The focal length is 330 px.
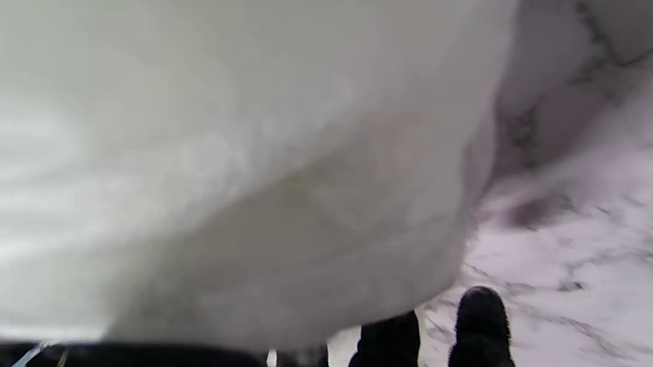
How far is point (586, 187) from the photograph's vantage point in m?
0.137

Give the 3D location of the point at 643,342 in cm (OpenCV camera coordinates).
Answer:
(19.3, 9.7, 19.9)

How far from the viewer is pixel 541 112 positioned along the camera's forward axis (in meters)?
0.122

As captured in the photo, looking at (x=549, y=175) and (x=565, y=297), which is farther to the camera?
(x=565, y=297)

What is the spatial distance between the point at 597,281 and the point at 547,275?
0.072 ft

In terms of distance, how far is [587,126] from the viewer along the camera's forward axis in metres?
0.121

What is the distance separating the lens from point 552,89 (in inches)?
4.55

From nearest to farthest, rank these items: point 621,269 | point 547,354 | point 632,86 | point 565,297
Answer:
point 632,86, point 621,269, point 565,297, point 547,354

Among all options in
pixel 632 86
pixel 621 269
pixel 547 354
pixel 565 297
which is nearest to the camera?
pixel 632 86

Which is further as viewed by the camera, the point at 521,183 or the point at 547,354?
the point at 547,354

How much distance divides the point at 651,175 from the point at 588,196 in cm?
2.0

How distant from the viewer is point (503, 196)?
0.153 metres

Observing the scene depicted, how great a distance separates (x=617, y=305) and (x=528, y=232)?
78 millimetres

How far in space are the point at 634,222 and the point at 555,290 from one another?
64mm

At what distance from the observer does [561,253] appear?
0.167 meters

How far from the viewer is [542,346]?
0.236 metres

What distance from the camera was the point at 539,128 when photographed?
0.126 metres

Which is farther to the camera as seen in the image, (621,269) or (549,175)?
(621,269)

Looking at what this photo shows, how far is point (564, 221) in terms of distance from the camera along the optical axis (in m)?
0.153

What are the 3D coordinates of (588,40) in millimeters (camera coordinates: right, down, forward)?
(78, -42, 103)

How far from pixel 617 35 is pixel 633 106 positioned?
26 mm

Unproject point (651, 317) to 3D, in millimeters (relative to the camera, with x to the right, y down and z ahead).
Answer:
(179, 74, 181)

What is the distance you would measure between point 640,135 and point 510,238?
7.0 cm
